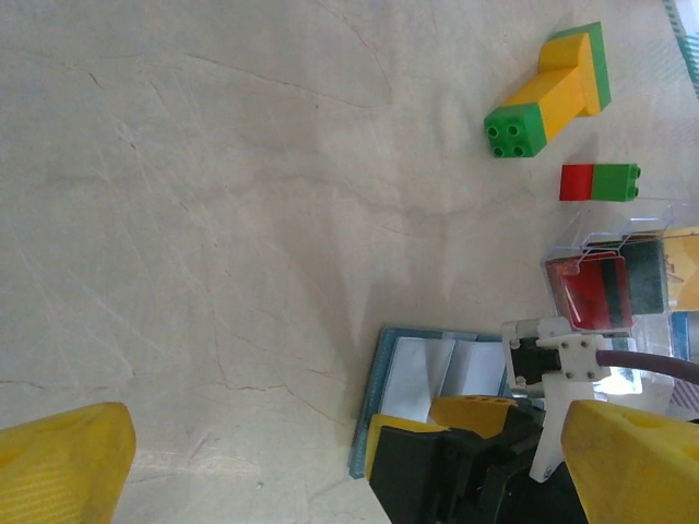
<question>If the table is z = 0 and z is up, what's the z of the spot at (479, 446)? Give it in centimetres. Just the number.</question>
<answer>8.9</answer>
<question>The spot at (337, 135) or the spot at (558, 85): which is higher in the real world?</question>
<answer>spot at (558, 85)</answer>
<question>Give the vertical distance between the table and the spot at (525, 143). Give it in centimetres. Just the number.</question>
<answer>2.9</answer>
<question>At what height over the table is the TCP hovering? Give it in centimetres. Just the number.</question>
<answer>13.5</answer>
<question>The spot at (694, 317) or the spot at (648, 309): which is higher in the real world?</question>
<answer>spot at (694, 317)</answer>
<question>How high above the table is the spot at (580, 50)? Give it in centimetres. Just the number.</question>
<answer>3.1</answer>
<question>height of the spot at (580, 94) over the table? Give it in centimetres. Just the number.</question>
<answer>3.2</answer>
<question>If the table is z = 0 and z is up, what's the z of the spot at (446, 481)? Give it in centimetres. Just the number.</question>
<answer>8.0</answer>
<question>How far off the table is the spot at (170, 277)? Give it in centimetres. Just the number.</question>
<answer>0.0</answer>
